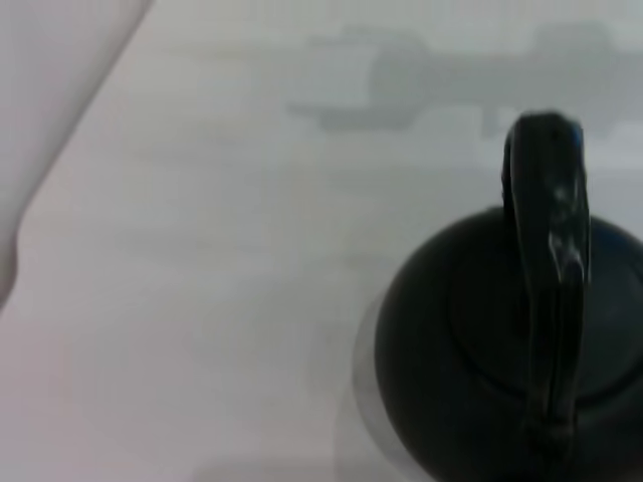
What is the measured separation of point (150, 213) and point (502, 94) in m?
0.23

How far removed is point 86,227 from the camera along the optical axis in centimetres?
38.3

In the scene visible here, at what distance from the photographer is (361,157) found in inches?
14.73

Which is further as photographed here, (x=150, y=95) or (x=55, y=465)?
(x=150, y=95)

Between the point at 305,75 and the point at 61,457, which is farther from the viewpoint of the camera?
the point at 305,75

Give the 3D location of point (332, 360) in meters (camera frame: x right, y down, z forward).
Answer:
(0.009, 0.059, 0.308)

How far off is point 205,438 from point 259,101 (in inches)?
8.85

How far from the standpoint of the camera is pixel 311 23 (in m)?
0.45

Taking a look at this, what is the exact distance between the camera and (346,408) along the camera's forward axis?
11.57 inches

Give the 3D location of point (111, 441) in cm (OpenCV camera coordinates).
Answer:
(-10.1, 9.8, 30.7)

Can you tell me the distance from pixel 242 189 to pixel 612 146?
0.704 ft

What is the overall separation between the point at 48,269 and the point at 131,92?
14.7cm

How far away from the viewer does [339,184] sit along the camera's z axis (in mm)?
367

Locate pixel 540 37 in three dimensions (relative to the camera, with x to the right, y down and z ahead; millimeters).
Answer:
(146, -134, 401)

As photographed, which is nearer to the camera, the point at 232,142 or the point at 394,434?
the point at 394,434

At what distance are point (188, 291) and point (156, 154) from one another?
0.367 ft

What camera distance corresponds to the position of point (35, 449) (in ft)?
1.02

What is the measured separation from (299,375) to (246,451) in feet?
0.14

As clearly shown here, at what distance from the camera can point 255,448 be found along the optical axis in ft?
0.96

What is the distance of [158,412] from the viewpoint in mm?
310

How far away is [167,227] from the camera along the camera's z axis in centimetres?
37.3
